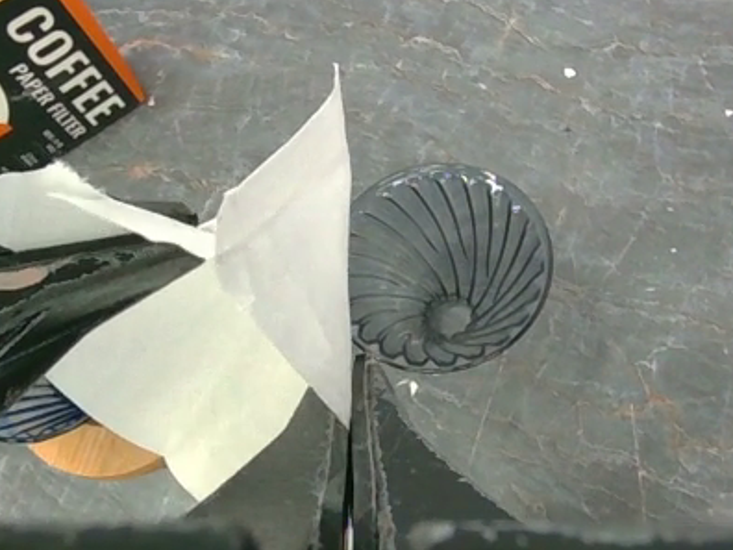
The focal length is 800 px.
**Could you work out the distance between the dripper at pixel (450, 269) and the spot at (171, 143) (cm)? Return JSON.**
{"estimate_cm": 23.0}

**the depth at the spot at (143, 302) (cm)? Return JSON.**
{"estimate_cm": 16.3}

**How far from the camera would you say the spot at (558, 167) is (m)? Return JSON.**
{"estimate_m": 0.485}

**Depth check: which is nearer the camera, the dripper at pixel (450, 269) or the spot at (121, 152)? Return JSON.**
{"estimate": "dripper at pixel (450, 269)"}

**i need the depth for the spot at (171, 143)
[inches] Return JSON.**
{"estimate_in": 21.7}

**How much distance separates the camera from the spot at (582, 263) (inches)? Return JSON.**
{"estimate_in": 18.0}

